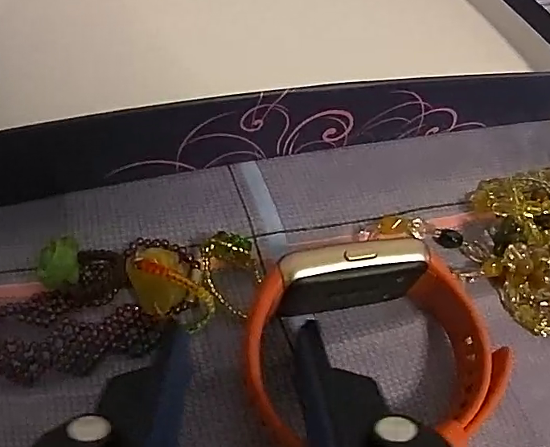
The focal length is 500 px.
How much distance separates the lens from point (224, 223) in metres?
0.152

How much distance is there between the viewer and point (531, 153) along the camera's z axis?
7.65 inches

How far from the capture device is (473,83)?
0.170 m

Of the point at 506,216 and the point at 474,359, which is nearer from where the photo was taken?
the point at 474,359

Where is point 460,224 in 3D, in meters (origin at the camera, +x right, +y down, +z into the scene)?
(0.065, 0.001, 0.164)

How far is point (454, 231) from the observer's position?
0.522 ft

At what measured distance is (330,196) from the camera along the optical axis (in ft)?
0.537

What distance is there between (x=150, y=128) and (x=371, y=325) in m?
0.085

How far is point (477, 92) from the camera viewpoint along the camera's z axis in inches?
6.86

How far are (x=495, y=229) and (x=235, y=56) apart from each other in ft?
0.409

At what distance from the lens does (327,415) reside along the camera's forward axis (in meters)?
0.083

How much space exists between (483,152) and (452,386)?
0.102 m

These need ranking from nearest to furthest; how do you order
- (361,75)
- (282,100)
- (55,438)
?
(55,438)
(282,100)
(361,75)

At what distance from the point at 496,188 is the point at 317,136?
0.230 ft

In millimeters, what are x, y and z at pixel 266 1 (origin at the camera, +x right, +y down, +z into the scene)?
(-3, -112, 232)

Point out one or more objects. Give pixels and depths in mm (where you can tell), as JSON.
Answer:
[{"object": "dark bead necklace", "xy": [50, 327]}, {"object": "orange-strapped watch", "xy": [363, 294], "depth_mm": 131}, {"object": "shallow dark box", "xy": [249, 130], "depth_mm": 154}]

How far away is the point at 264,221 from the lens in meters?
0.154

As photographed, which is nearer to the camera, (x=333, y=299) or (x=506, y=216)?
(x=333, y=299)
